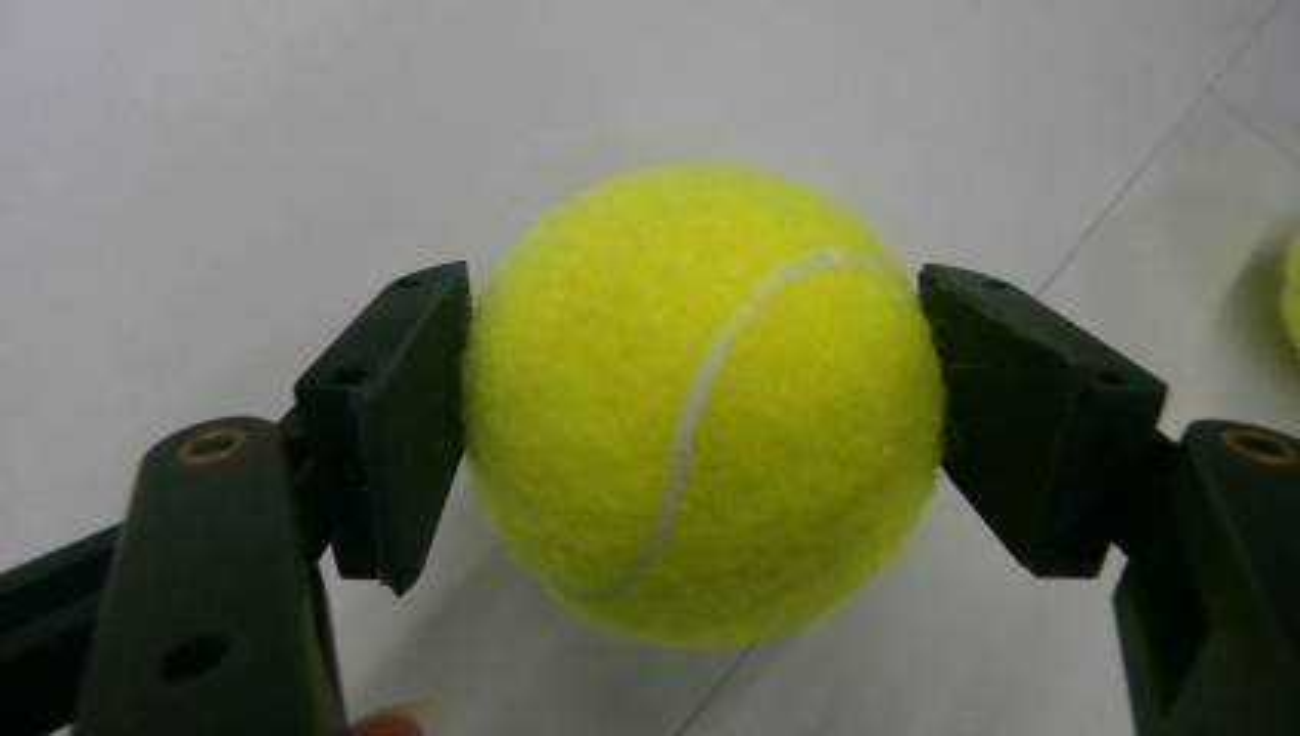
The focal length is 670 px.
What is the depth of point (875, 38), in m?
0.17
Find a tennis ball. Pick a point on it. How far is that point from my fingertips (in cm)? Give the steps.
Where the fingertips would meet: pixel (679, 339), depth ~ 10.8 cm
Tennis ball: pixel (706, 391), depth ~ 7.6 cm
Forward = object depth - fingertip depth = 7.6 - 10.8 = -3.2 cm
Right of the fingertips ~ 0.2 cm
Down from the fingertips ~ 0.7 cm
Straight-line distance = sqrt(forward**2 + right**2 + down**2) = sqrt((-3.2)**2 + 0.2**2 + 0.7**2) = 3.3 cm
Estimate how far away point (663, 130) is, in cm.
15.5
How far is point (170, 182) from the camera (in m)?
0.14
